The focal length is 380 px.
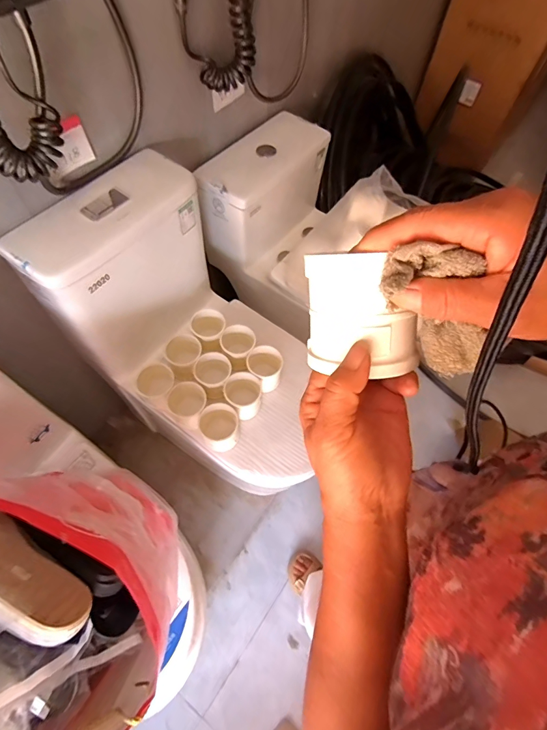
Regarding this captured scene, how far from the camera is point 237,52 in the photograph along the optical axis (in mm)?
865

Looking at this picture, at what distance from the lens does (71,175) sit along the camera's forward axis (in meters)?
0.698

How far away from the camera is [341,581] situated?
250 mm

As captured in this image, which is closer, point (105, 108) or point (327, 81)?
point (105, 108)

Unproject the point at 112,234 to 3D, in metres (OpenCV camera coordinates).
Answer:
(-0.328, -0.264, 0.764)

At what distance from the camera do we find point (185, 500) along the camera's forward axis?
119.7cm

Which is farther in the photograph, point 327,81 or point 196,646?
point 327,81

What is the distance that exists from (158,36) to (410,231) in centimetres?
84.0

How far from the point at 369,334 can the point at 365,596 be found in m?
0.173

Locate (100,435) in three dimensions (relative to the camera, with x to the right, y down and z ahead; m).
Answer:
(-0.583, 0.236, 1.267)

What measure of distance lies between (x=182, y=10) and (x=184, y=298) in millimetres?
597

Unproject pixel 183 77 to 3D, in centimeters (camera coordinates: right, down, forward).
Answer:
(-20.1, -64.2, 83.9)

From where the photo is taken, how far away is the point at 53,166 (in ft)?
2.186

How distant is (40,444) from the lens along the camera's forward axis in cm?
80.6

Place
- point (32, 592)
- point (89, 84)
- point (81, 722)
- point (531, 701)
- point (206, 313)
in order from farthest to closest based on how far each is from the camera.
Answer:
1. point (206, 313)
2. point (89, 84)
3. point (81, 722)
4. point (32, 592)
5. point (531, 701)

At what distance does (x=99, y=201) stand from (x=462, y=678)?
847 mm

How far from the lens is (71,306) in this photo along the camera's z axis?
71.6 centimetres

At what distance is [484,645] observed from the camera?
0.617ft

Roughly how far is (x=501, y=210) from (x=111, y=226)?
2.467 ft

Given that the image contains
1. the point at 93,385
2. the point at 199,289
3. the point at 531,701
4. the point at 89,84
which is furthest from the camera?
the point at 93,385

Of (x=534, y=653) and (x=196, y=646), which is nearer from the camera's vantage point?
(x=534, y=653)

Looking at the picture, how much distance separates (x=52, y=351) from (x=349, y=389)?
100.2cm

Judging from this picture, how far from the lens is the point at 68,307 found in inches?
28.16
